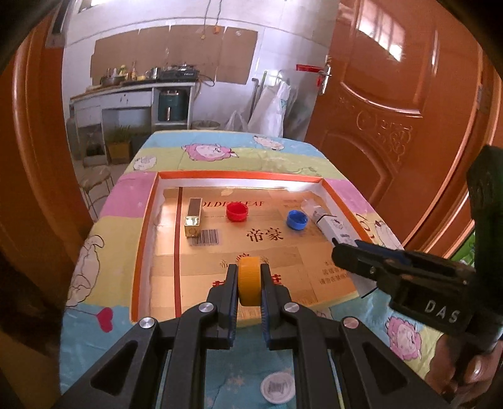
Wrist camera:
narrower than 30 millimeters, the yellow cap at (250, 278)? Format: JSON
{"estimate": true}
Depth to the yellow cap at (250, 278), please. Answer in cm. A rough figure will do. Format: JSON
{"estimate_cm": 10}
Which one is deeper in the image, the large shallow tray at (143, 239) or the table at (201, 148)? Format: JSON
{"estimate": "table"}
